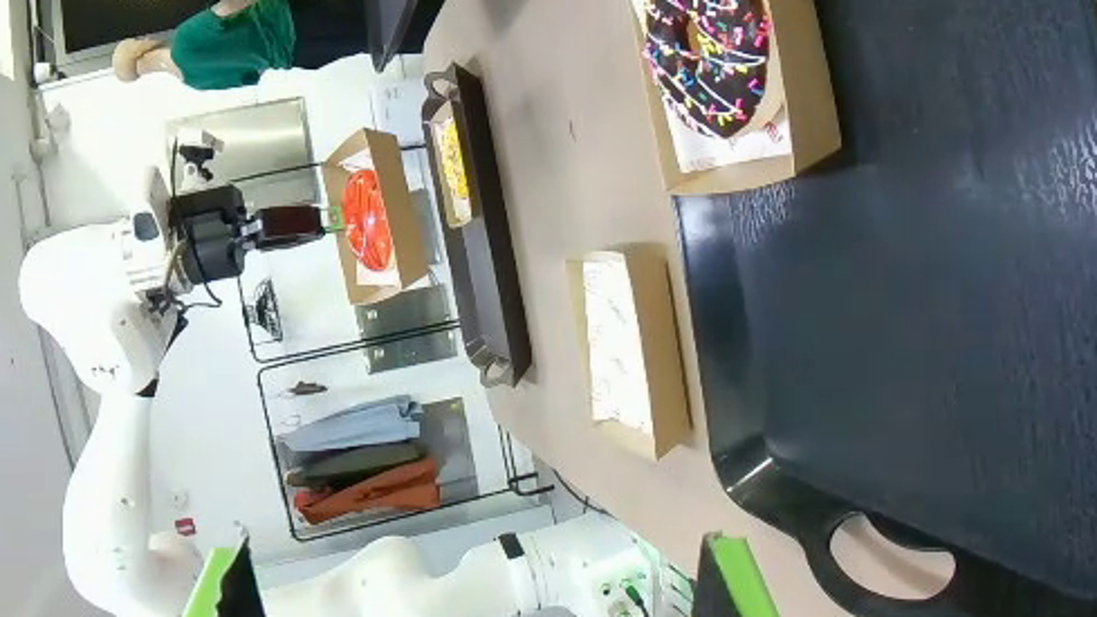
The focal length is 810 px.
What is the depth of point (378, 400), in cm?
453.4
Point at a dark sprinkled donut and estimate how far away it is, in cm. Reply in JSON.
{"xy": [710, 28], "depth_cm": 33.2}
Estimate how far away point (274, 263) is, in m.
4.38
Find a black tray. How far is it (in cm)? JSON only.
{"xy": [918, 324], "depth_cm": 29.2}
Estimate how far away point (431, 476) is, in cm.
454.2
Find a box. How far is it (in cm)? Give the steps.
Location: (633, 268)
Edges: (614, 249), (646, 457)
Size in pixels = sqrt((646 - 614)**2 + (457 - 249)**2) = 210 px
Actual size ~ 14.8 cm
Depth = focal length * actual size / size in pixels = 810 * 14.8 / 210 = 57.1 cm
